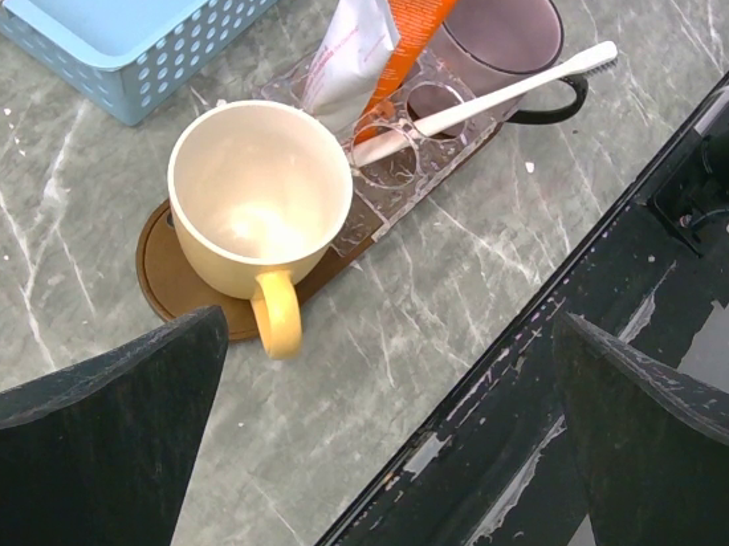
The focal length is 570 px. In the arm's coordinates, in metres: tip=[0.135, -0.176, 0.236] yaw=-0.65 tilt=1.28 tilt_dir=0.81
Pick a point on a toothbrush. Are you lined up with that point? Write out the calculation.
Toothbrush: at (593, 60)
Where the gripper would land, going straight down: (275, 414)
Offset right in the picture ≈ 0.122 m
Offset up in the picture ≈ 0.163 m
Picture right, in the arm's axes = (cos(yaw), sin(yaw)) = (cos(-0.65), sin(-0.65)) = (0.796, -0.605)
Picture up, in the arm's axes = (-sin(yaw), cos(yaw)) = (0.605, 0.796)
Move = offset right · picture right + offset up · picture up = 0.122 · (0.796, -0.605) + 0.163 · (0.605, 0.796) = (0.196, 0.056) m
Goal = tip + move = (0.135, -0.176) + (0.196, 0.056) = (0.331, -0.120) m
Distance to move = √(0.196² + 0.056²) = 0.204 m
Lined up (within 0.02 m)? 0.204 ≥ 0.02, so no
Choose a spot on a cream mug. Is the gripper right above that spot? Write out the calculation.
Cream mug: at (257, 172)
Where the gripper would land, going straight down: (275, 414)
Offset right in the picture ≈ -0.031 m
Offset up in the picture ≈ 0.118 m
Picture right, in the arm's axes = (cos(yaw), sin(yaw)) = (cos(-0.65), sin(-0.65)) = (0.796, -0.605)
Picture up, in the arm's axes = (-sin(yaw), cos(yaw)) = (0.605, 0.796)
Move = offset right · picture right + offset up · picture up = -0.031 · (0.796, -0.605) + 0.118 · (0.605, 0.796) = (0.047, 0.113) m
Goal = tip + move = (0.135, -0.176) + (0.047, 0.113) = (0.182, -0.063) m
Distance to move = √(0.047² + 0.113²) = 0.122 m
Lined up (within 0.02 m)? 0.122 ≥ 0.02, so no
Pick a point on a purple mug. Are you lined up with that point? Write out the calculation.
Purple mug: at (496, 41)
Where the gripper would land, going straight down: (275, 414)
Offset right in the picture ≈ 0.123 m
Offset up in the picture ≈ 0.258 m
Picture right, in the arm's axes = (cos(yaw), sin(yaw)) = (cos(-0.65), sin(-0.65)) = (0.796, -0.605)
Picture up, in the arm's axes = (-sin(yaw), cos(yaw)) = (0.605, 0.796)
Move = offset right · picture right + offset up · picture up = 0.123 · (0.796, -0.605) + 0.258 · (0.605, 0.796) = (0.254, 0.131) m
Goal = tip + move = (0.135, -0.176) + (0.254, 0.131) = (0.389, -0.045) m
Distance to move = √(0.254² + 0.131²) = 0.286 m
Lined up (within 0.02 m)? 0.286 ≥ 0.02, so no
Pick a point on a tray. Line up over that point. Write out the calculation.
Tray: at (121, 7)
Where the gripper would land, going straight down: (275, 414)
Offset right in the picture ≈ -0.133 m
Offset up in the picture ≈ 0.267 m
Picture right, in the arm's axes = (cos(yaw), sin(yaw)) = (cos(-0.65), sin(-0.65)) = (0.796, -0.605)
Picture up, in the arm's axes = (-sin(yaw), cos(yaw)) = (0.605, 0.796)
Move = offset right · picture right + offset up · picture up = -0.133 · (0.796, -0.605) + 0.267 · (0.605, 0.796) = (0.056, 0.293) m
Goal = tip + move = (0.135, -0.176) + (0.056, 0.293) = (0.191, 0.117) m
Distance to move = √(0.056² + 0.293²) = 0.298 m
Lined up to begin with (within 0.02 m)? 0.298 ≥ 0.02, so no
